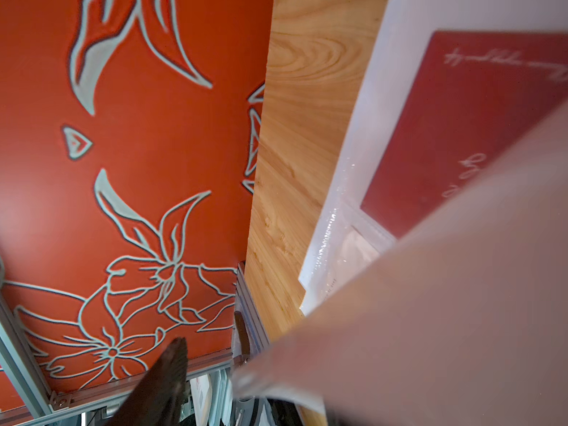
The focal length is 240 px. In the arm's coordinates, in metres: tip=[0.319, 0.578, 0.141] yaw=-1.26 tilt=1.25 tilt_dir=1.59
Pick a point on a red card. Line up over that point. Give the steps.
Red card: pixel (491, 82)
Where the gripper would land: (429, 307)
Offset right in the image ≈ 0.010 m
Offset up in the image ≈ 0.098 m
Image right, in the arm's axes = (cos(yaw), sin(yaw)) = (cos(-1.26), sin(-1.26)) = (0.306, -0.952)
Image up, in the arm's axes = (-sin(yaw), cos(yaw)) = (0.952, 0.306)
Move = offset right × image right + offset up × image up = 0.010 × (0.306, -0.952) + 0.098 × (0.952, 0.306) = (0.096, 0.020) m
New position = tip + move = (0.319, 0.578) + (0.096, 0.020) = (0.415, 0.598) m
Length of the move = √(0.096² + 0.020²) = 0.098 m
Lined up already (within 0.02 m)? 0.098 ≥ 0.02, so no
